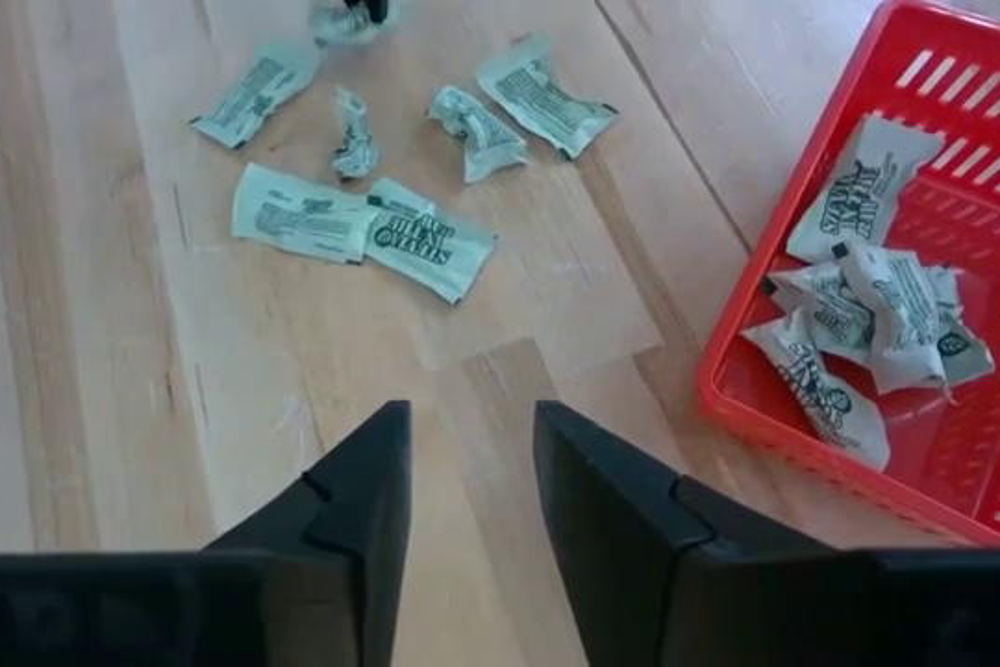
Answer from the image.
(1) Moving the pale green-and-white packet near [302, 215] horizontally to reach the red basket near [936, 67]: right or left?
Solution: right
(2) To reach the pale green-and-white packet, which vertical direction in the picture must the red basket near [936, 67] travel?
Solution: down
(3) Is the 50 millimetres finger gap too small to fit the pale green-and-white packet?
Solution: no
